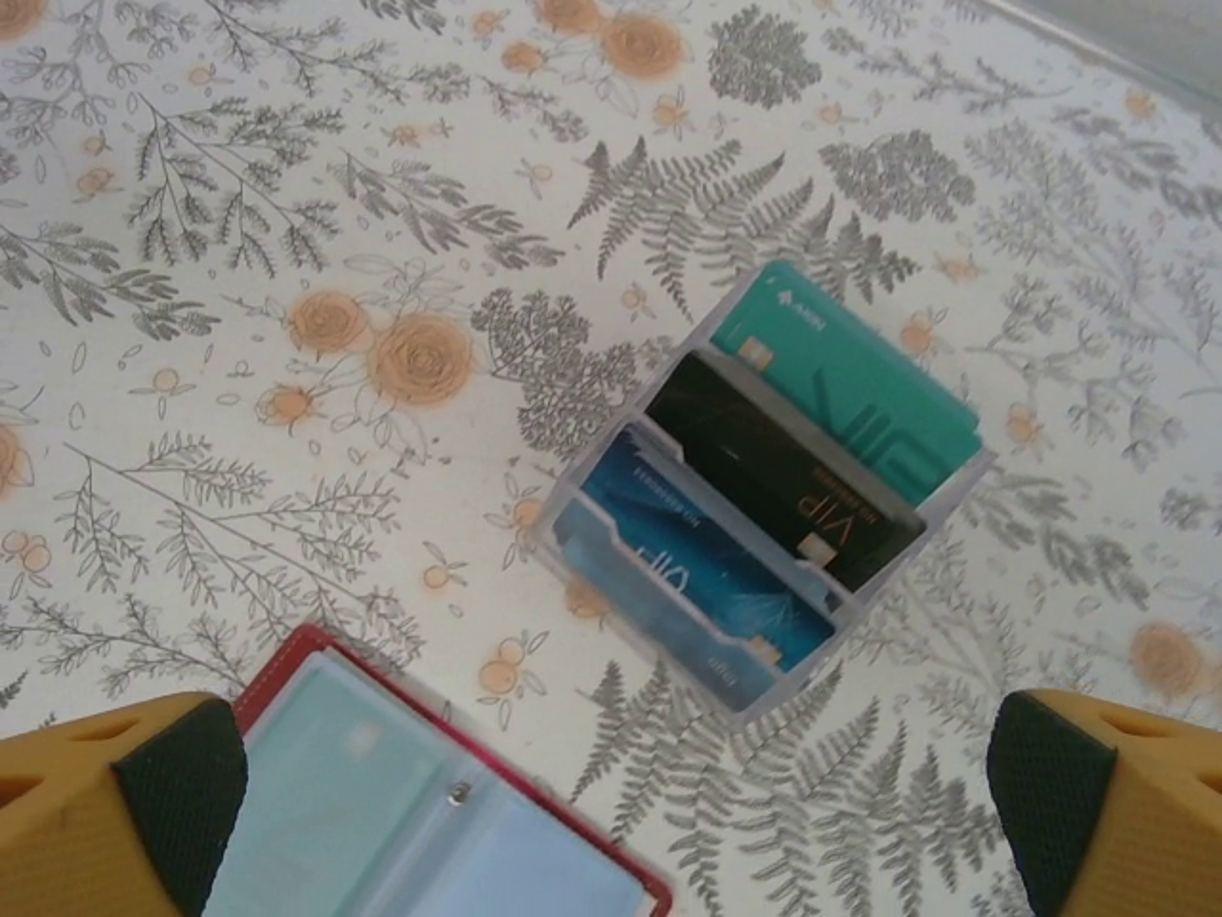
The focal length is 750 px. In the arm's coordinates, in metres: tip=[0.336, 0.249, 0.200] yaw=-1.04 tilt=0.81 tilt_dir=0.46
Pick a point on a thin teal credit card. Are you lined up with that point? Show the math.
Thin teal credit card: pixel (902, 425)
Spot straight below the gripper: (576, 728)
Error right in the image ≈ 0.104 m
Error up in the image ≈ 0.093 m
Image right, in the arm's axes = (cos(yaw), sin(yaw)) = (cos(-1.04), sin(-1.04)) = (0.506, -0.862)
Image up, in the arm's axes = (-sin(yaw), cos(yaw)) = (0.862, 0.506)
Move = error right × image right + error up × image up = 0.104 × (0.506, -0.862) + 0.093 × (0.862, 0.506) = (0.133, -0.043) m
Target = tip + move = (0.336, 0.249) + (0.133, -0.043) = (0.469, 0.206) m
Length of the move = √(0.133² + (-0.043)²) = 0.140 m
Lined up (within 0.02 m)? 0.140 ≥ 0.02, so no
